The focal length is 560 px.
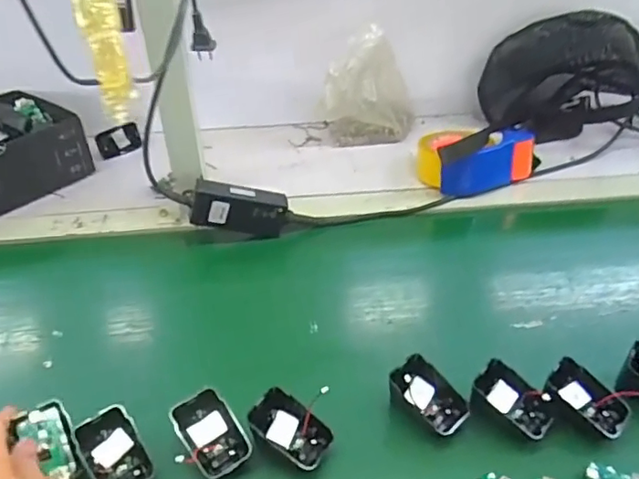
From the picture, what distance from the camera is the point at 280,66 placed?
1.02 m

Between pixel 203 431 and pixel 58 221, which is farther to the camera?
pixel 58 221

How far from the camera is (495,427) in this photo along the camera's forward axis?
1.582ft

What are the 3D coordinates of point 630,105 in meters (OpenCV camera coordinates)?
(0.486, -0.209, 0.873)

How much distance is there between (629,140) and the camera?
2.908 feet

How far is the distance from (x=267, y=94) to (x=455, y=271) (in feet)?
1.50

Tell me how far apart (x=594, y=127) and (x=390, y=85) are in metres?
0.36

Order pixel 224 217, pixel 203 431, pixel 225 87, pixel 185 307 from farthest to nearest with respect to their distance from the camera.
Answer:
pixel 225 87 > pixel 185 307 > pixel 224 217 > pixel 203 431

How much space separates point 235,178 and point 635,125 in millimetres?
661

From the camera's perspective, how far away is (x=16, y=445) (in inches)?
17.68

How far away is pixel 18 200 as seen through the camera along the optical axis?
0.76 m

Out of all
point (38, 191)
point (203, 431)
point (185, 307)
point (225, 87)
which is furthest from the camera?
point (225, 87)

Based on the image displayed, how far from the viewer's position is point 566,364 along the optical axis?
50.9cm

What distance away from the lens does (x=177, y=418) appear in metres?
0.47

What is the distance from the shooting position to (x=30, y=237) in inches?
28.39

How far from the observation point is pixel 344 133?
918mm

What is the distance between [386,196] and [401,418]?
0.35 m

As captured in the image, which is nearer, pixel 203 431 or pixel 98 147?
pixel 203 431

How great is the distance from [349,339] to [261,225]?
1.131ft

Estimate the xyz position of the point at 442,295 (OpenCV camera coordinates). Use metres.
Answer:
(0.203, 0.093, 0.926)

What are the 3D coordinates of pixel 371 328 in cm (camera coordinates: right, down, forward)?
(8.8, 15.3, 95.8)

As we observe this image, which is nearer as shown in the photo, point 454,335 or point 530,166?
point 530,166

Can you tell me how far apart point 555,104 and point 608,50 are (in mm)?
113
